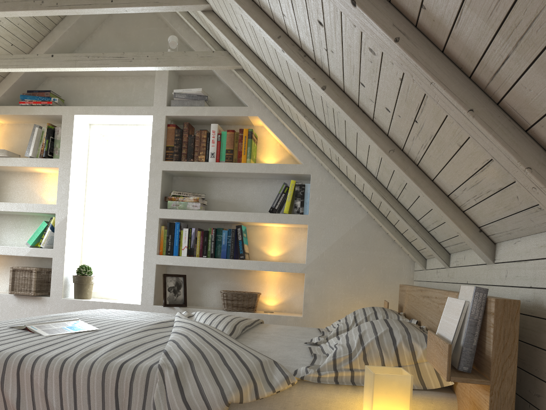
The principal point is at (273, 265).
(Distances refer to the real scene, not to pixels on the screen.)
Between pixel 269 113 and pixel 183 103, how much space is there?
62 cm

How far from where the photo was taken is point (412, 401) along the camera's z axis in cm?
121

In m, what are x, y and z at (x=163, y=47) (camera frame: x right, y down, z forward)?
(-0.81, -1.63, 3.49)

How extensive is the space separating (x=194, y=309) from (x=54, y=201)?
57.2 inches

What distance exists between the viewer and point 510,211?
3.41ft

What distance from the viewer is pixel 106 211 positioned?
371 cm

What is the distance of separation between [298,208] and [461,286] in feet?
6.79

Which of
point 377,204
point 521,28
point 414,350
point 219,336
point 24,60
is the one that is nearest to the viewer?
point 521,28

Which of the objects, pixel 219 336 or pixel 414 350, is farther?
pixel 219 336

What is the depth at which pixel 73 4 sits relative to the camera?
2.14 metres

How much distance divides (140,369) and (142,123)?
263cm

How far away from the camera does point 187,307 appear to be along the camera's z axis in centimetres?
327

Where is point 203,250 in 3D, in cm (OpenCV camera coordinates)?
(-48, -11, 324)

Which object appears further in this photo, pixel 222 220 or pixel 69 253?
pixel 69 253

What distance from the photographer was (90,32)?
3566 millimetres

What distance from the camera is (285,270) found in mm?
3101

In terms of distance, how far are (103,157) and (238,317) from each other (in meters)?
2.05

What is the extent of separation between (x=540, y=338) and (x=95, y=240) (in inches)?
130

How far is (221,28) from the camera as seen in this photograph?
2078 mm

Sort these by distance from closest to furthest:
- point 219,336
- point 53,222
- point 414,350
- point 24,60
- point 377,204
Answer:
point 414,350 → point 219,336 → point 377,204 → point 24,60 → point 53,222

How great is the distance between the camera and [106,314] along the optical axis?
2448mm

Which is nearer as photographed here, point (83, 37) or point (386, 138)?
point (386, 138)

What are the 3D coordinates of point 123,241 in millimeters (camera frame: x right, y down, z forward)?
(-1170, -196, 3683)
